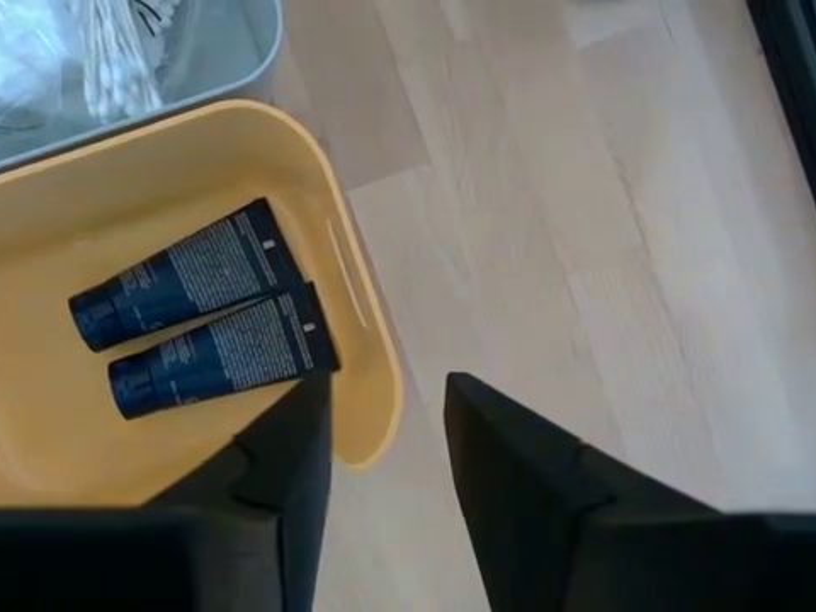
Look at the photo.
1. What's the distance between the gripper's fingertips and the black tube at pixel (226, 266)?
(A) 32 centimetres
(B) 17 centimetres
(B)
